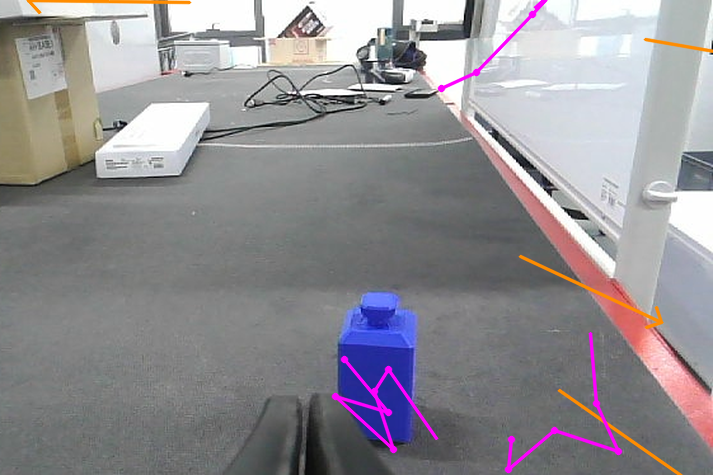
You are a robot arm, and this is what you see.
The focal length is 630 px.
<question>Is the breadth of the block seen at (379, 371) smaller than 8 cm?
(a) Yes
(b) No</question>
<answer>a</answer>
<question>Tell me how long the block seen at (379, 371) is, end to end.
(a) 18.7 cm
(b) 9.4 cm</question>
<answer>b</answer>
